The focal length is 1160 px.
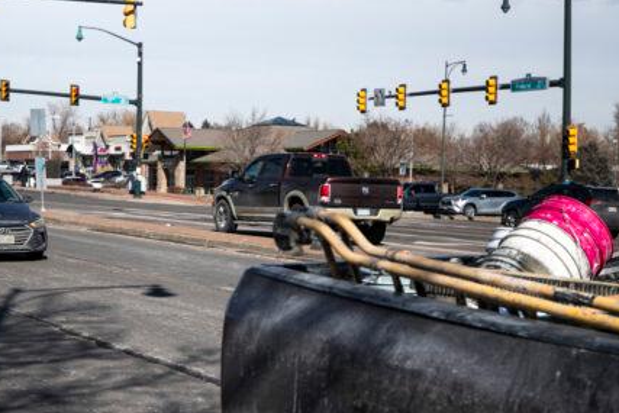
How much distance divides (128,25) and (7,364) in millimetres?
24734

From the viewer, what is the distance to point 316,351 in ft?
11.9

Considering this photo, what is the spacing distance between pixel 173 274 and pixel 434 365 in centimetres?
1516

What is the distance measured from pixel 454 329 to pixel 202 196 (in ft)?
232

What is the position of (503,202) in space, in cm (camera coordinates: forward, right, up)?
(5778, 941, 15)

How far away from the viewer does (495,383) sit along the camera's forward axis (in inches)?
112

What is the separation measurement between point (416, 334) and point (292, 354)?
0.67 meters

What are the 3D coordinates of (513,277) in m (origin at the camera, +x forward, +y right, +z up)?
(3.68, 0.63, -0.22)

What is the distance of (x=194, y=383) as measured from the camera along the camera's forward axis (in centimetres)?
922

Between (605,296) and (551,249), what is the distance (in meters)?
1.12

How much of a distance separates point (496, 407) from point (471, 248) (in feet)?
80.7

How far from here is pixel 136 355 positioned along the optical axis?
10400 mm

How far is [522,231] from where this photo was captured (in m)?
4.51

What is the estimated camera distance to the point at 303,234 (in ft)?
14.8

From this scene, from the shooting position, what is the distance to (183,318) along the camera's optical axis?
12923mm

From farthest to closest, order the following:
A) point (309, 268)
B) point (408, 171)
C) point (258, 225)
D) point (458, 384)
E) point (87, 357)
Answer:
point (408, 171) > point (258, 225) > point (87, 357) > point (309, 268) > point (458, 384)

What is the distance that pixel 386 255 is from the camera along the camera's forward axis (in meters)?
4.11

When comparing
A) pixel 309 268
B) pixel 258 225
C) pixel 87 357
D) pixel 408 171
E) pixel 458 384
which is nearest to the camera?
pixel 458 384

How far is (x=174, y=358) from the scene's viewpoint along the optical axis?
10.3 m

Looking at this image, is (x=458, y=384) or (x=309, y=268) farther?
(x=309, y=268)

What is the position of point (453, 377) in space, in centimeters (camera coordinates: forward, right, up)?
(297, 36, -44)
